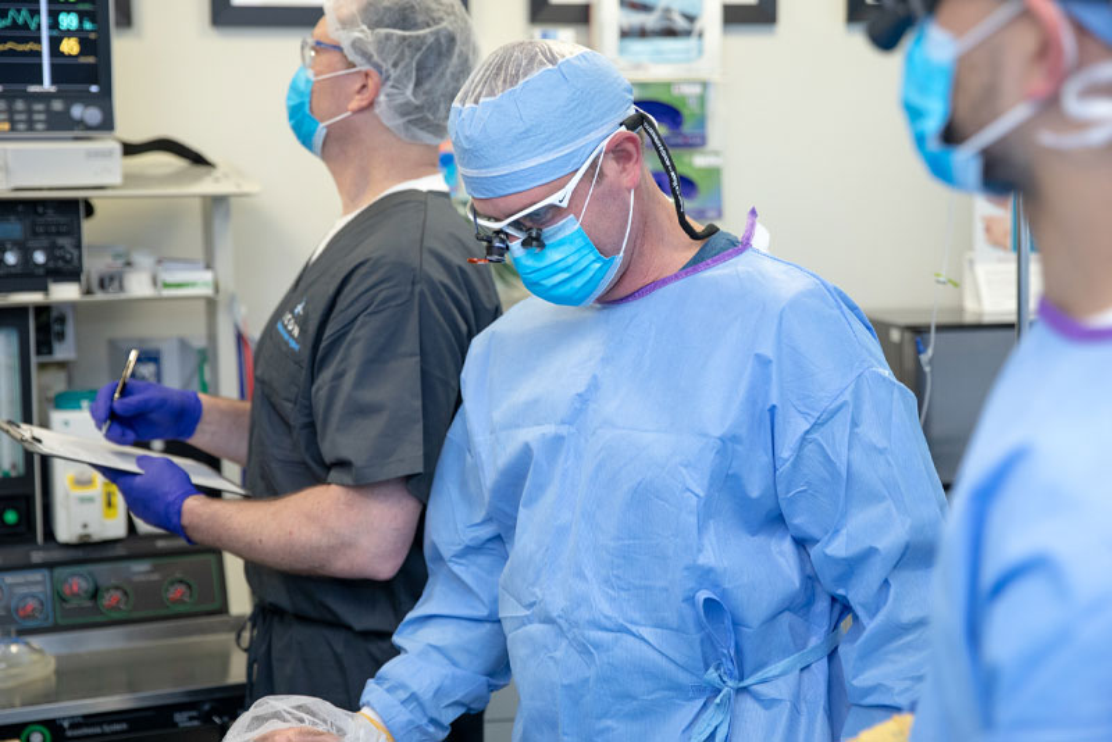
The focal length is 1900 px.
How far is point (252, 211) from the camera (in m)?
3.147
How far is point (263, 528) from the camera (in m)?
2.166
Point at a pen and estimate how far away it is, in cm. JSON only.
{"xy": [121, 386], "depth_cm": 246.8}
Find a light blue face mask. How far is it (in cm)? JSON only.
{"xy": [569, 260], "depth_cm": 190.3}
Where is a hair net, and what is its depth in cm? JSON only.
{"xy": [534, 116], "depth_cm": 189.1}
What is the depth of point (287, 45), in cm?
312.5
